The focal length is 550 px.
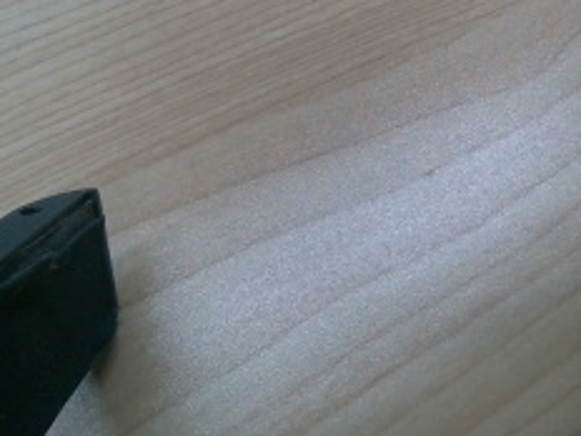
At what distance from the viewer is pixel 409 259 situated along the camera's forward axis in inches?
4.00

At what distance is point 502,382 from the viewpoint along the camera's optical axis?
93mm

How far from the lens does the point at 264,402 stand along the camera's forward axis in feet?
0.311

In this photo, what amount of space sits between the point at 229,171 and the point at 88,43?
45mm

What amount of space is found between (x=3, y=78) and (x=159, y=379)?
2.86 inches

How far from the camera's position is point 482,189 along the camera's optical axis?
0.346 feet

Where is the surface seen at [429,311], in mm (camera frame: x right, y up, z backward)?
(26, -17, -98)

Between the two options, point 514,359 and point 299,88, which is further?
point 299,88

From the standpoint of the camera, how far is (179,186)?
0.361 ft

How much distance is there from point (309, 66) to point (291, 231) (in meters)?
0.038

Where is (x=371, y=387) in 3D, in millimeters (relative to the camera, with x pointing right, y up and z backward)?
(14, -30, -94)

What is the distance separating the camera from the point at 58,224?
0.076 m

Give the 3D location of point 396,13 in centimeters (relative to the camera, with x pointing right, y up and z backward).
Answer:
(2.4, 4.6, -12.1)

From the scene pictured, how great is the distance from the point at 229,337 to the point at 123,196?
0.115 feet

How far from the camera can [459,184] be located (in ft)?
0.349

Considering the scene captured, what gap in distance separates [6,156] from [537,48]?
114 mm

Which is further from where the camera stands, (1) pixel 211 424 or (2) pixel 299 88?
(2) pixel 299 88

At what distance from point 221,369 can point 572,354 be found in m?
0.063

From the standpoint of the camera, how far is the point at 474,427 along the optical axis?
0.091 meters

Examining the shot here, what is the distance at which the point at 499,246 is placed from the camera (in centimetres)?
10.1

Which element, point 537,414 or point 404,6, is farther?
point 404,6
